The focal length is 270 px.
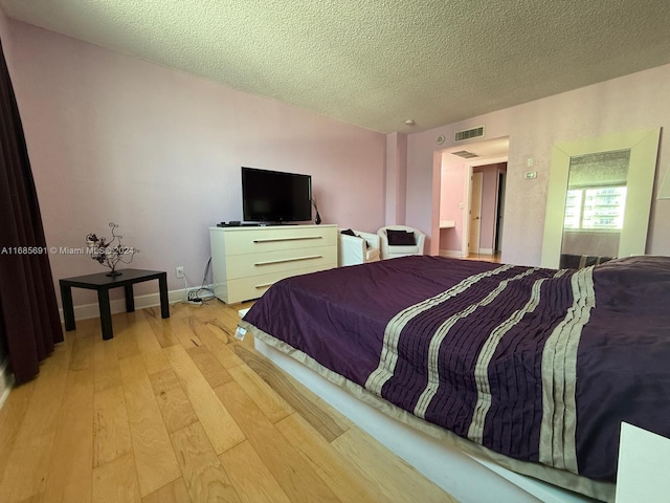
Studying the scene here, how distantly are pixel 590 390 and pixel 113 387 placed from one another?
1949 mm

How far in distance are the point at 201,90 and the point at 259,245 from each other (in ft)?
5.66

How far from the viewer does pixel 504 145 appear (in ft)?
14.4

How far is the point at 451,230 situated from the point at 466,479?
18.7 ft

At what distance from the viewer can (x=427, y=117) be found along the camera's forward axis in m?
3.89

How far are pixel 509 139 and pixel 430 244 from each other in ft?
6.14

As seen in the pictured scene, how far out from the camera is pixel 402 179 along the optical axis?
4.78 meters

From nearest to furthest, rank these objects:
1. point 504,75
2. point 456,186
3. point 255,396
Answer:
point 255,396
point 504,75
point 456,186

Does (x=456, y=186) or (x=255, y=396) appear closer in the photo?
(x=255, y=396)

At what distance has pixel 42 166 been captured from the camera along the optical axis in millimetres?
2098

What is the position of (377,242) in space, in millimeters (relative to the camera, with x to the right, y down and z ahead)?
(626, -131, 3938)

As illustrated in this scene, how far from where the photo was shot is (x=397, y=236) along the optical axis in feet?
14.0

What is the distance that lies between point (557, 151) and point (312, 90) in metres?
2.99

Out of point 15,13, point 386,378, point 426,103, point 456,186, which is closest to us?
point 386,378

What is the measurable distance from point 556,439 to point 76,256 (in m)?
3.21

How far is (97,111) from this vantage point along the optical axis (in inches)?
90.0

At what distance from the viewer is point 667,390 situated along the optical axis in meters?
0.53

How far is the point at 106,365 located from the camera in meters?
1.59

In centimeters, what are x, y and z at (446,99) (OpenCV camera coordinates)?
(137, -187, 327)

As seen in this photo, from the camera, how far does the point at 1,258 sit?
127 cm

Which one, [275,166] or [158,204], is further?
[275,166]

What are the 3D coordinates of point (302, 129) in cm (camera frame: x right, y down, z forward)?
(-44, -164, 358)

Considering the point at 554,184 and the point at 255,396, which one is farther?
the point at 554,184
